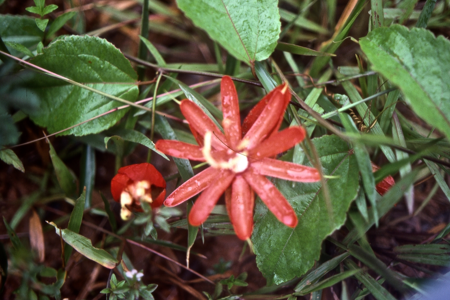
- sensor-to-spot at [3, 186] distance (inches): 9
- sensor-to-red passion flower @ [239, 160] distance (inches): 6
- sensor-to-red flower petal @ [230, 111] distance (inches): 6
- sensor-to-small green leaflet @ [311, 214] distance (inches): 6
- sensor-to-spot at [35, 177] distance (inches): 9
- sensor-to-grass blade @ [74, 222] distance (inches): 7
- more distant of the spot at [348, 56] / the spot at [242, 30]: spot at [348, 56]
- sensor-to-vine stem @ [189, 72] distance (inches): 7
